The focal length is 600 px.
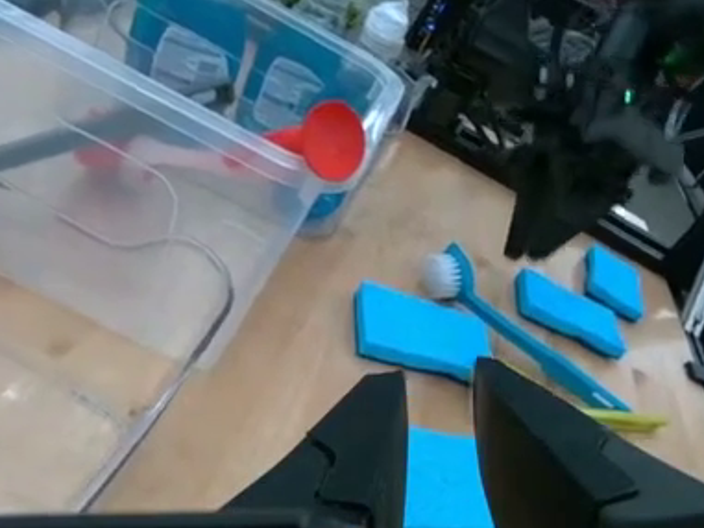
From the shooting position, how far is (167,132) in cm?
24.5

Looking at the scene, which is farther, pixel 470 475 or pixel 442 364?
pixel 442 364

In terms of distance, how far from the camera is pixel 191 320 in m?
0.316

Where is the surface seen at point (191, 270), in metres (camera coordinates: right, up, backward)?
(-0.078, -0.003, -0.295)

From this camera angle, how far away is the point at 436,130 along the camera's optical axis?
748 mm

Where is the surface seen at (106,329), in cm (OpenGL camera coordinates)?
(-13.0, -3.5, -32.1)

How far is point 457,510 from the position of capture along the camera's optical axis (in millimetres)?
308

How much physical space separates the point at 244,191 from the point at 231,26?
0.663 ft

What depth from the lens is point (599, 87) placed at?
38.2cm

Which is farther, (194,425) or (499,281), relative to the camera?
(499,281)

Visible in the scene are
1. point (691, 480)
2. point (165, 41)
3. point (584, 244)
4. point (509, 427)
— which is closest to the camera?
point (691, 480)

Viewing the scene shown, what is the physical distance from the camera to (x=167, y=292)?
30.6cm

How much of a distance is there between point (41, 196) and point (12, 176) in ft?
0.049

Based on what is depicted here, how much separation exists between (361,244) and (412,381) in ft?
0.473

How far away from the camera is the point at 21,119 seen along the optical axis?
10.18 inches

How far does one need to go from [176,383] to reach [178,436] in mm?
31

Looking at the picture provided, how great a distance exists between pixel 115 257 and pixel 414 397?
7.87 inches

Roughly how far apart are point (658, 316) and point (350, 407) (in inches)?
26.03

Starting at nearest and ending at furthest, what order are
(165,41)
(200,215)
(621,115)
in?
(200,215) → (621,115) → (165,41)

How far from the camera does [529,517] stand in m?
0.075

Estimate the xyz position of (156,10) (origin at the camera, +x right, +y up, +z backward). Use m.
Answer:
(-0.132, 0.171, -0.411)

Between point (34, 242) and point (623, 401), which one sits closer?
point (34, 242)

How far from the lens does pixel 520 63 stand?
1.382 ft
